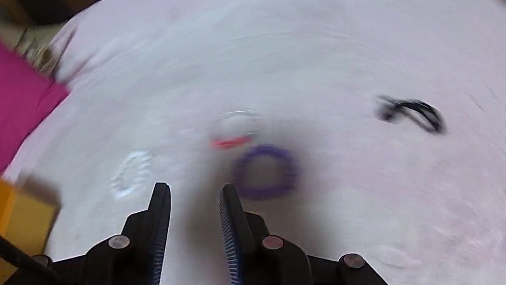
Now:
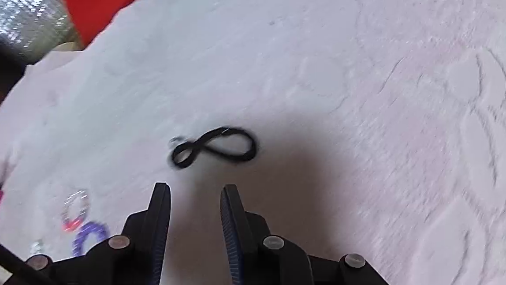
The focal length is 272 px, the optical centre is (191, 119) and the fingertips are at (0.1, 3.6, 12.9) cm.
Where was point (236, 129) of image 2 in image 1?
[429, 108]
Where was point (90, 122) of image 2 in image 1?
[249, 49]
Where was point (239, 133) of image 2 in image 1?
[430, 111]
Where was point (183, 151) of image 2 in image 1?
[387, 109]
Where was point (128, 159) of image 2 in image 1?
[321, 97]
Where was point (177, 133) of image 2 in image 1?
[380, 93]
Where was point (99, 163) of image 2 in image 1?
[274, 90]
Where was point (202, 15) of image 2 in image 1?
[384, 6]
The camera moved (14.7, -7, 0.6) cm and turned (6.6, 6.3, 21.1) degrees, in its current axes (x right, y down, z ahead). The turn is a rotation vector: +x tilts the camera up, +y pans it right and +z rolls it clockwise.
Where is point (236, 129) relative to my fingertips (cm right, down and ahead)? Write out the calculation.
In image 1: (429, 108)
Lens distortion: too large to triangulate
Depth by eye ≈ 19.1 cm
Right of the camera = (x − centre x) × depth / focal length = (236 − 191) × 19.1 / 272 = 3.2 cm
Down from the camera = (y − centre y) × depth / focal length = (129 − 119) × 19.1 / 272 = 0.7 cm
Offset = (right, down, depth) − fingertips = (3.2, 0.7, 19.1) − (0.1, 3.6, 12.9) = (3.1, -2.9, 6.2) cm
Between the fingers? no
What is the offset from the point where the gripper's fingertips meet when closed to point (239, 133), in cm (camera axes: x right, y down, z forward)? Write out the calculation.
In image 1: (430, 111)
Lens distortion: too large to triangulate
Depth by eye ≈ 19.1 cm
Right of the camera = (x − centre x) × depth / focal length = (239 − 191) × 19.1 / 272 = 3.4 cm
Down from the camera = (y − centre y) × depth / focal length = (133 − 119) × 19.1 / 272 = 1.0 cm
Offset = (right, down, depth) − fingertips = (3.4, 1.0, 19.1) − (0.1, 3.6, 12.9) = (3.3, -2.6, 6.2) cm
Between the fingers? no
